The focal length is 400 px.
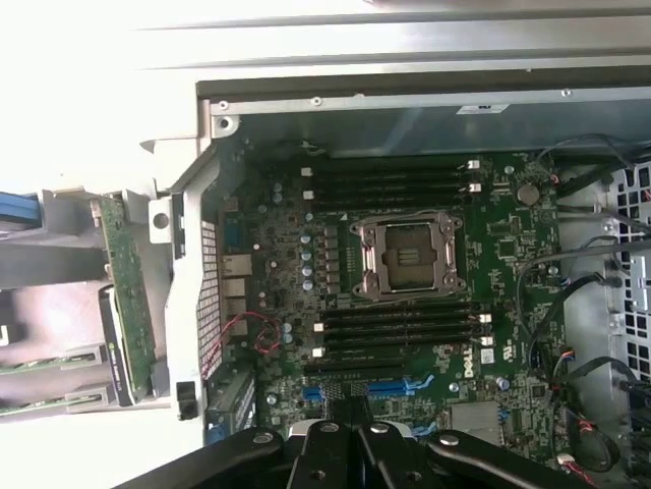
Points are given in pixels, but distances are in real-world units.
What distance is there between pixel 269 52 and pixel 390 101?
219 mm

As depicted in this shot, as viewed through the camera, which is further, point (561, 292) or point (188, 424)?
point (561, 292)

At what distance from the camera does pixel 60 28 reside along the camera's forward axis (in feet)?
1.241

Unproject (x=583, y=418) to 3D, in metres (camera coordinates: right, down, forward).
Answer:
(0.235, 0.153, 0.360)

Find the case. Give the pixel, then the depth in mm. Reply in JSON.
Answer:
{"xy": [408, 101], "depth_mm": 216}

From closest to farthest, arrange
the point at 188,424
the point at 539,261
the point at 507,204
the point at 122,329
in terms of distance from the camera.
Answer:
the point at 188,424, the point at 122,329, the point at 539,261, the point at 507,204

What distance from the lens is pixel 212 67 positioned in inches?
15.04

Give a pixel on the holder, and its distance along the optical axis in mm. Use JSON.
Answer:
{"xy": [61, 260], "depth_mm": 315}

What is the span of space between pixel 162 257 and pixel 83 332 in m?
0.098

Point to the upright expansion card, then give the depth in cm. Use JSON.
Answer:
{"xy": [127, 294], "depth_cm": 31.0}

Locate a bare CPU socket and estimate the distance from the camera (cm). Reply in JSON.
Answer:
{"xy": [408, 254], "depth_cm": 35.9}

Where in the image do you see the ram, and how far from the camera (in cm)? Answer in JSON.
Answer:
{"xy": [42, 361], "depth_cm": 35.7}

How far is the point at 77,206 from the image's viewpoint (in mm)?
368

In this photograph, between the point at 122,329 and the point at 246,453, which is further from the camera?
the point at 122,329

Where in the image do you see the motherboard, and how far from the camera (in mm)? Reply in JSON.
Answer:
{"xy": [509, 234], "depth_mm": 366}

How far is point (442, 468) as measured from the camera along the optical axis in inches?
3.78

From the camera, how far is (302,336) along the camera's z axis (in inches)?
14.07

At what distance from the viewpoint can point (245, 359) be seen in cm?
35.4

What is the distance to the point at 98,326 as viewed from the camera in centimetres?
36.6

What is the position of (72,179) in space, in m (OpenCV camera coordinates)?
(-0.161, -0.044, 0.253)

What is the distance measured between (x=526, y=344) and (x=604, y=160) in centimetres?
18.9

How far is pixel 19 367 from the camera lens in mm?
351

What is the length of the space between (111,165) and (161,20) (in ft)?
0.483
